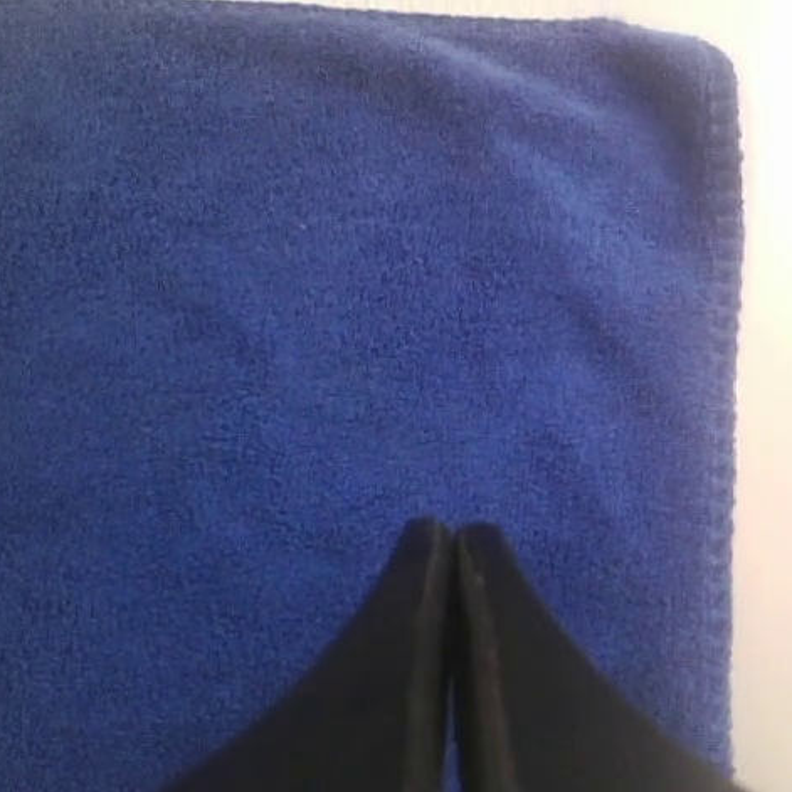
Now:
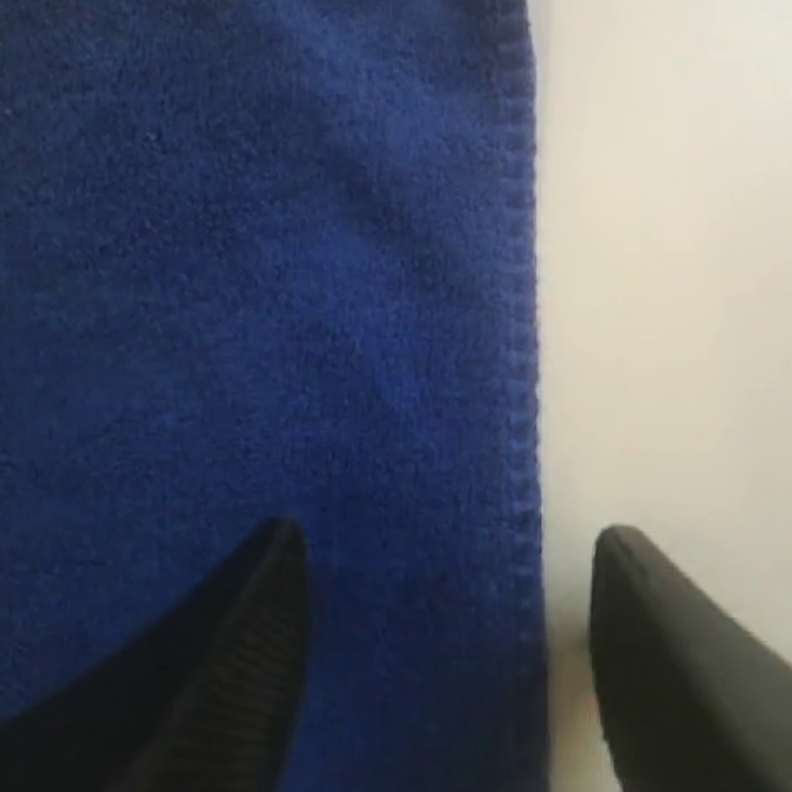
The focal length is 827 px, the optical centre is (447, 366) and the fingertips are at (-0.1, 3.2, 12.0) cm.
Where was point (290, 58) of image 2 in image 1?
[539, 208]
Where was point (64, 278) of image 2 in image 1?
[341, 370]
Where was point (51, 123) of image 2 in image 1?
[338, 240]
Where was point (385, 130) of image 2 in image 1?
[615, 276]
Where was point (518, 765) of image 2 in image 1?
out of view
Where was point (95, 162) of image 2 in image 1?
[371, 276]
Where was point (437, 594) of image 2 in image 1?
[643, 682]
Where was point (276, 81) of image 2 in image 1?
[527, 226]
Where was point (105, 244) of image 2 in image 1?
[375, 346]
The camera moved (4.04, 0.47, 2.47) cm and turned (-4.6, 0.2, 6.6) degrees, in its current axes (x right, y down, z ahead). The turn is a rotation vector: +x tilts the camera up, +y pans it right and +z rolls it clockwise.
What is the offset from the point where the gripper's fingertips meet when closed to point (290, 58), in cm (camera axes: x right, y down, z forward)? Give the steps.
Same point in image 1: (539, 208)
Lens distortion: small
Without the rotation = (539, 208) rotated by (4.6, -0.2, -6.6) degrees = (515, 129)
Disparity in x = 515 - 290 = 225 px
Pixels from centre = 515 - 447 = 68 px
Depth = (focal length · move right - pixels from centre · move ahead) / disparity = (827 · 4.04 - 68 · 2.47) / 225 = (3341.08 - 167.96) / 225 = 3173.12 / 225 = 14.1 cm
Right of the camera = (x - centre x) · depth / focal length = (290 - 447) · 14.1 / 827 = -2.7 cm
Down from the camera = (y - centre y) · depth / focal length = (58 - 366) · 14.1 / 827 = -5.3 cm
Offset = (right, down, depth) - fingertips = (-2.7, -5.3, 14.1) - (-0.1, 3.2, 12.0) = (-2.6, -8.5, 2.1) cm
Between the fingers? no
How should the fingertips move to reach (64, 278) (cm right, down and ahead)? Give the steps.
Same point in image 1: (341, 370)
Lens distortion: small
Without the rotation = (341, 370) rotated by (4.6, -0.2, -6.6) degrees = (335, 316)
Disparity in x = 335 - 64 = 271 px
Pixels from centre = 335 - 447 = -112 px
Depth = (focal length · move right - pixels from centre · move ahead) / disparity = (827 · 4.04 - (-112) · 2.47) / 271 = (3341.08 - (-276.64)) / 271 = 3617.72 / 271 = 13.3 cm
Right of the camera = (x - centre x) · depth / focal length = (64 - 447) · 13.3 / 827 = -6.2 cm
Down from the camera = (y - centre y) · depth / focal length = (278 - 366) · 13.3 / 827 = -1.4 cm
Offset = (right, down, depth) - fingertips = (-6.2, -1.4, 13.3) - (-0.1, 3.2, 12.0) = (-6.1, -4.6, 1.3) cm
Between the fingers? no
